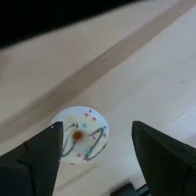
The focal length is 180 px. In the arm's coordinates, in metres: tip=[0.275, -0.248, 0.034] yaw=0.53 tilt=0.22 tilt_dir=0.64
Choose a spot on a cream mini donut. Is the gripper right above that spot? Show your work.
Cream mini donut: pixel (81, 142)
Spot straight below the gripper: (86, 111)
Gap right in the picture ~ -0.005 m
Gap up in the picture ~ -0.026 m
Picture right, in the arm's axes = (cos(yaw), sin(yaw)) = (cos(0.53), sin(0.53)) = (0.863, 0.506)
Picture up, in the arm's axes = (-sin(yaw), cos(yaw)) = (-0.506, 0.863)
Move = gap right * picture right + gap up * picture up = -0.005 * (0.863, 0.506) + (-0.026) * (-0.506, 0.863) = (0.009, -0.025) m
Goal = tip + move = (0.275, -0.248) + (0.009, -0.025) = (0.284, -0.273) m
Length of the move = sqrt(0.009**2 + (-0.025)**2) = 0.027 m
Lined up (within 0.02 m)? 0.027 >= 0.02, so no
